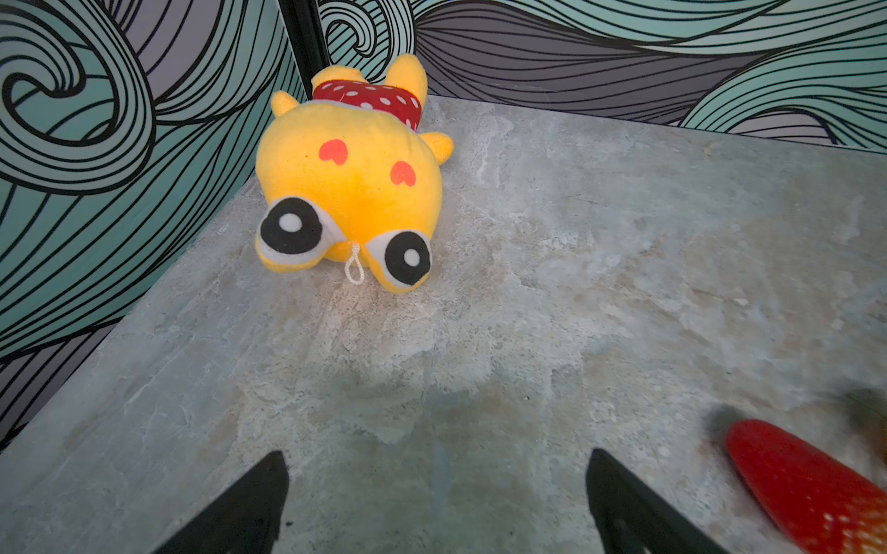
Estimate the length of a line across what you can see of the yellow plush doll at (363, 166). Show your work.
Physical size ≈ 10.5 cm
Edge pixels: (259, 148), (441, 180)
Apparent size = √((441 − 259)² + (180 − 148)²) = 185 px
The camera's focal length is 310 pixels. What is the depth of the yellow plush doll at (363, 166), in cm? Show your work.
Depth = focal length × physical size / apparent size = 310 × 10.5 / 185 = 17.6 cm
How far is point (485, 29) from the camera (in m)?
0.34
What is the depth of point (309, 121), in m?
0.17
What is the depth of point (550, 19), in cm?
31.7
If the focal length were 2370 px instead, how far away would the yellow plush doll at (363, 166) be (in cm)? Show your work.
Depth = focal length × physical size / apparent size = 2370 × 10.5 / 185 = 134.5 cm
